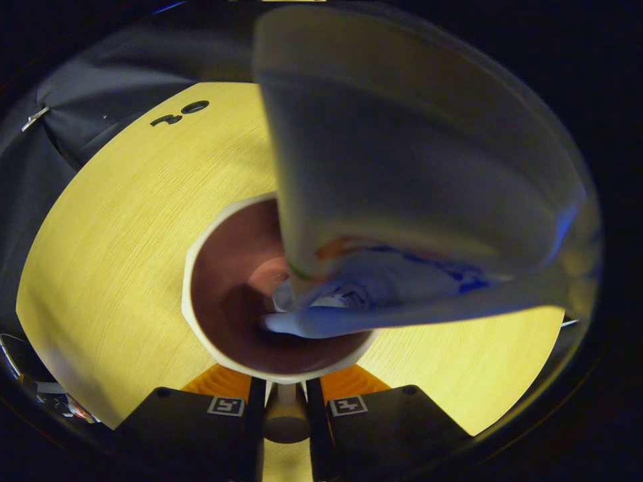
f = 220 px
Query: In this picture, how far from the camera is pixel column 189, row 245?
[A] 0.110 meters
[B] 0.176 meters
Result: B
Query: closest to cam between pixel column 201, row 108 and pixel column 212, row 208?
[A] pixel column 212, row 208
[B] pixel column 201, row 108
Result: A
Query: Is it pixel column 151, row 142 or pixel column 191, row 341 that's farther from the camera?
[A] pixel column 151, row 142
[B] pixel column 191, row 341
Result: A
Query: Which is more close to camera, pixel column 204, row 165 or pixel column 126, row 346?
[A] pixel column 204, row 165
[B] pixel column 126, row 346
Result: B
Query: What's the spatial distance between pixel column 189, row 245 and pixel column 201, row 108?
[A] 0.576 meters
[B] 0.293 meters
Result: B
